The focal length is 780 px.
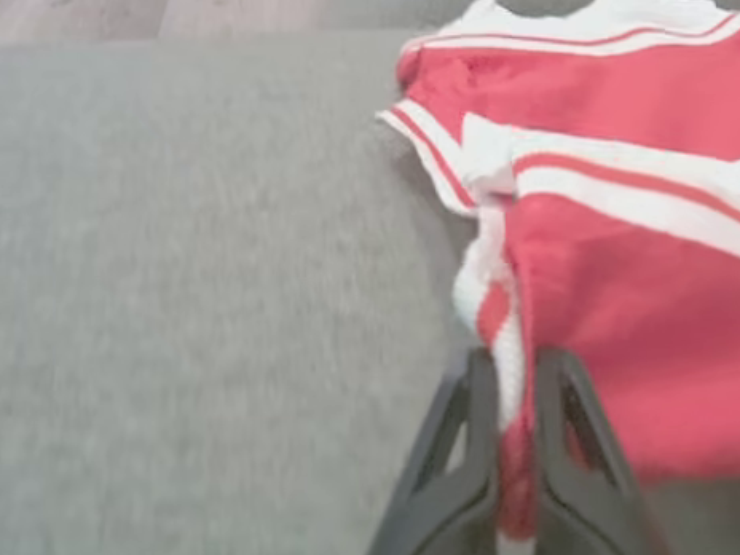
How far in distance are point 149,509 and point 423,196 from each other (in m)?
0.108

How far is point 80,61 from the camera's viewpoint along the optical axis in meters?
0.299

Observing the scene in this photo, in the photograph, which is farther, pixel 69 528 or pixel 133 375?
pixel 133 375

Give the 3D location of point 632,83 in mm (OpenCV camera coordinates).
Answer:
(88, -66, 255)

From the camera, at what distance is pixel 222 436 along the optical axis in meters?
0.160

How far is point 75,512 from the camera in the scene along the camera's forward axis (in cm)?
15.0

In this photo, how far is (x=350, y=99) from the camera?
0.873 ft

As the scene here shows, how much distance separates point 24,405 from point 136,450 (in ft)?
0.090

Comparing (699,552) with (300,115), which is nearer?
(699,552)

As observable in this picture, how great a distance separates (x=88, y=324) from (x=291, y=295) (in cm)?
4.4

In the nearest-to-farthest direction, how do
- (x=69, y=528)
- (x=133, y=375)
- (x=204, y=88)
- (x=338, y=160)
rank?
1. (x=69, y=528)
2. (x=133, y=375)
3. (x=338, y=160)
4. (x=204, y=88)

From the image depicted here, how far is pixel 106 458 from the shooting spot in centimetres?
15.8

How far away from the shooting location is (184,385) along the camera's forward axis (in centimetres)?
17.1

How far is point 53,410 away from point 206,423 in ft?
0.103

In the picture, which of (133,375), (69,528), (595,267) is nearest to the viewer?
(595,267)

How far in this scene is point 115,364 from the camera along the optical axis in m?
0.176

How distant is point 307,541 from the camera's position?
141mm

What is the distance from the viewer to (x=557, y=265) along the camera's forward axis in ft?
0.413

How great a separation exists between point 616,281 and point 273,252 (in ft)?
0.323

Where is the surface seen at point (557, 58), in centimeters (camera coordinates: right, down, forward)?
(6.6, -7.8, 27.1)

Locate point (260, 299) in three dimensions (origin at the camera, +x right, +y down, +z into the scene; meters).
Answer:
(-0.025, 0.005, 0.189)

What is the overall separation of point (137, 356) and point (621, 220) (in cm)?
10.7

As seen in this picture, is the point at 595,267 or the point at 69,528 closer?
the point at 595,267
